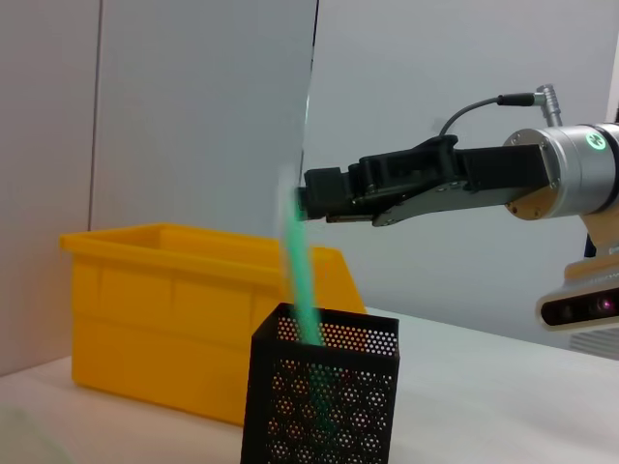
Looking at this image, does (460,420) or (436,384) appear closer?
(460,420)

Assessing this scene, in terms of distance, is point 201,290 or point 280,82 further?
point 280,82

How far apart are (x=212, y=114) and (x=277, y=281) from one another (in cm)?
34.0

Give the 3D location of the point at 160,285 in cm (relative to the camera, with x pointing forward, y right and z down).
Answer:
(42.8, -10.4, 3.7)

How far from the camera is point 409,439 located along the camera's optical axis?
0.436 m

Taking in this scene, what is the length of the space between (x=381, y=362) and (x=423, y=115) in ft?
2.032

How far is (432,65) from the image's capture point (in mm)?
821

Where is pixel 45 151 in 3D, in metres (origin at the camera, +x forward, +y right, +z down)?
(0.484, -0.209, -0.068)

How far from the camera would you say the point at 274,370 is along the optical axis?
0.896 ft

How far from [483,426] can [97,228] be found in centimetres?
37.5

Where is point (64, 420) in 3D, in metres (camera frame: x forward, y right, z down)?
(0.413, -0.166, 0.129)

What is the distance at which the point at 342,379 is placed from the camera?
272mm

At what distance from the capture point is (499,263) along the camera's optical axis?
816mm

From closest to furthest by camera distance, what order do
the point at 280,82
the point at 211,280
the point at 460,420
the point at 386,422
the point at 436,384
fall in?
the point at 386,422, the point at 211,280, the point at 460,420, the point at 436,384, the point at 280,82

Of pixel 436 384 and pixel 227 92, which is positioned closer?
pixel 436 384

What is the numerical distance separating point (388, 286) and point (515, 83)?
12.93 inches

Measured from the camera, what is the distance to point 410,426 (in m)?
0.456

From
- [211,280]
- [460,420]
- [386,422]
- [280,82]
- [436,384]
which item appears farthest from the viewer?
[280,82]

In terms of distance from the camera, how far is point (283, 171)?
840 millimetres

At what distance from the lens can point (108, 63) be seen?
20.86 inches

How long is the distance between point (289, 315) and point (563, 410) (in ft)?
1.030

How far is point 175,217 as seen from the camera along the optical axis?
0.642m

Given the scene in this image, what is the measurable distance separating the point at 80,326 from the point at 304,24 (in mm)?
559
